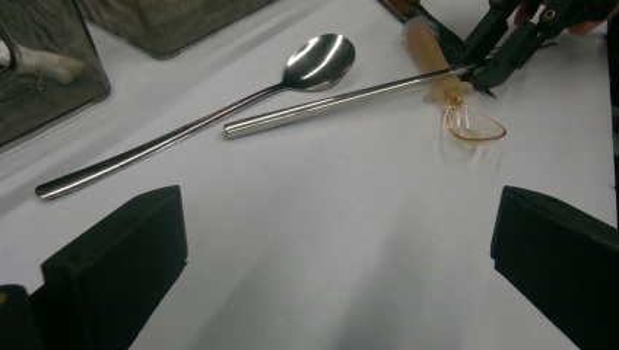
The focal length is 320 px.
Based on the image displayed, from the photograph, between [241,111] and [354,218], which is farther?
[241,111]

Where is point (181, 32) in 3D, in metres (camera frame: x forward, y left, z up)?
(0.199, 0.081, 0.090)

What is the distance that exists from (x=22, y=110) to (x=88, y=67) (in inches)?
1.37

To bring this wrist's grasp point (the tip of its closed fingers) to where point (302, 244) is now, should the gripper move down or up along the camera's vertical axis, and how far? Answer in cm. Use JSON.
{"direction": "down", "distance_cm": 2.2}

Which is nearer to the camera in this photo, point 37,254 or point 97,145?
point 37,254

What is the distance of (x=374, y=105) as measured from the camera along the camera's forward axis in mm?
198

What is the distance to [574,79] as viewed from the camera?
0.25 m

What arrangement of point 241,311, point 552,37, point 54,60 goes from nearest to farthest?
point 241,311 → point 54,60 → point 552,37

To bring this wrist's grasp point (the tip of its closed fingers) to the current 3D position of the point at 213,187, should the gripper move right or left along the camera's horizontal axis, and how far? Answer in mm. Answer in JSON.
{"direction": "left", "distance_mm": 54}

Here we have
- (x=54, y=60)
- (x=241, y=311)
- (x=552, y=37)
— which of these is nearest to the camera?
(x=241, y=311)

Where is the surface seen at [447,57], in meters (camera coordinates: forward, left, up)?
(0.235, -0.103, 0.088)

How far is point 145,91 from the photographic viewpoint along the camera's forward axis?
0.18 metres

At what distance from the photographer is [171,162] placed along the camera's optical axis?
0.15 metres

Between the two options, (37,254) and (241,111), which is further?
(241,111)

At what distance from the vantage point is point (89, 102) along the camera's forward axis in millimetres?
168

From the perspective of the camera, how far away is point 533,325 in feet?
0.41

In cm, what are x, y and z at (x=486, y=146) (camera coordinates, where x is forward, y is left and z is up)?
(18.8, -10.6, 1.7)

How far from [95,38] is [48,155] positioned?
0.10m

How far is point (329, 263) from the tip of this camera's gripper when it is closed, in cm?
3.5

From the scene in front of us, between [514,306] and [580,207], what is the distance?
0.255 ft

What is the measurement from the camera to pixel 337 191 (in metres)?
0.15

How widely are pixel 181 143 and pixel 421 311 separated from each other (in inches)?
5.31

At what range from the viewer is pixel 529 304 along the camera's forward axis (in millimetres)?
130

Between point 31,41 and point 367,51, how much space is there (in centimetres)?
19.3

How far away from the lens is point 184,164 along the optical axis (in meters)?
0.15

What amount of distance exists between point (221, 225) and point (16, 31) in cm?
11.3

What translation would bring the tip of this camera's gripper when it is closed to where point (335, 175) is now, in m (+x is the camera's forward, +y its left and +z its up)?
(0.047, -0.003, 0.007)
